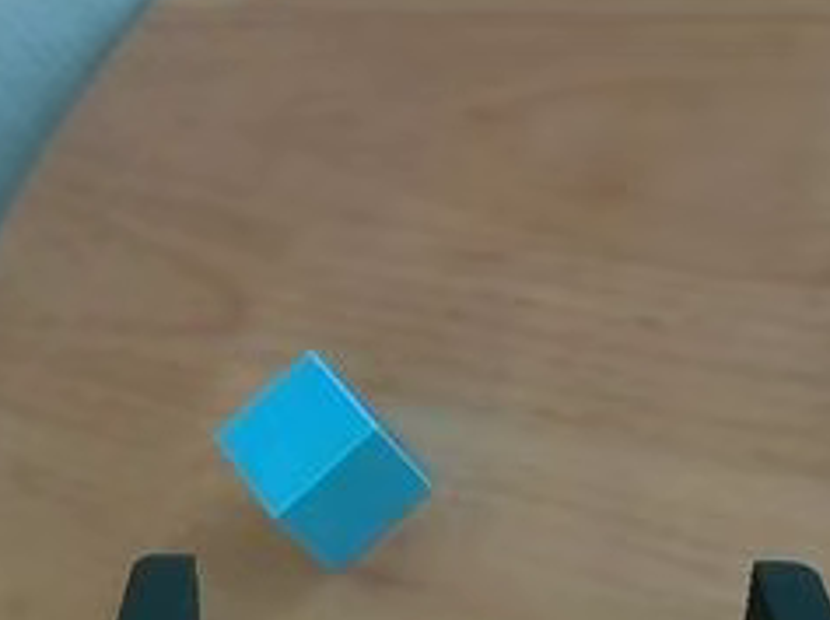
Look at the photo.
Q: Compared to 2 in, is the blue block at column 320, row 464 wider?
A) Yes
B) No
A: B)
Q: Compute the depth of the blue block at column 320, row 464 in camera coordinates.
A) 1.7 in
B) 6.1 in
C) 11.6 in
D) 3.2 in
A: C)
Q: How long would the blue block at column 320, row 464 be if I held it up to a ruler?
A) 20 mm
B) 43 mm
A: B)
